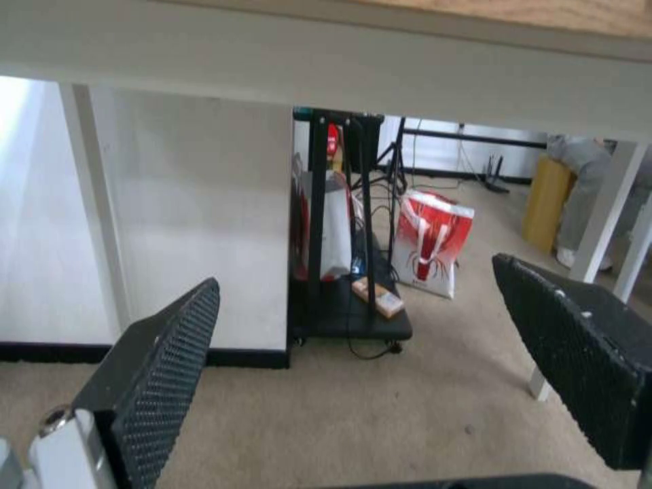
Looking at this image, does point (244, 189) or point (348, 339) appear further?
point (348, 339)

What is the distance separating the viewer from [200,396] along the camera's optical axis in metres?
0.903

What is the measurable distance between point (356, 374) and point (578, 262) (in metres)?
0.655

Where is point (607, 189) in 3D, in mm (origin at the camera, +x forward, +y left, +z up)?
(811, -687, 115)

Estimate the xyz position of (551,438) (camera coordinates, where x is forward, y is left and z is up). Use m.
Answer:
(0.909, -0.615, -0.387)

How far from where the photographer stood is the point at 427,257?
4.487 feet

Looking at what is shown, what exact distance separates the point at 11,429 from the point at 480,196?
2.788m

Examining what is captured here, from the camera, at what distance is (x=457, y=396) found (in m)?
0.998

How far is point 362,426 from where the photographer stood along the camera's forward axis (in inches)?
34.75

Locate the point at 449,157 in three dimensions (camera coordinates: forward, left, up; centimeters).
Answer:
(296.8, -108.3, 62.9)

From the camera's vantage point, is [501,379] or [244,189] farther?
[501,379]

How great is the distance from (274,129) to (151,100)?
0.914ft

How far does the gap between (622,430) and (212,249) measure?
88.4 cm

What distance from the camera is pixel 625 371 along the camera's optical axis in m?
0.068

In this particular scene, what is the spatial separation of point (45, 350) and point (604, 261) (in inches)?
96.48

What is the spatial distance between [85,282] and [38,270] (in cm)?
11.5

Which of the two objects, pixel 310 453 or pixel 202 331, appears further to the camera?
pixel 310 453

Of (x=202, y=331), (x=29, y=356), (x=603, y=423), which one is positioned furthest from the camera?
(x=29, y=356)

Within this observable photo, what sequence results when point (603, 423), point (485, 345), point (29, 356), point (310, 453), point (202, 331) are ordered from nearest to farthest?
point (603, 423)
point (202, 331)
point (310, 453)
point (29, 356)
point (485, 345)

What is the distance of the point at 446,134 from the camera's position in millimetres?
2681

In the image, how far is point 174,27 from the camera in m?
0.174

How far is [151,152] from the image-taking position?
2.557 ft

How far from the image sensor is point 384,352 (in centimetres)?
111.3
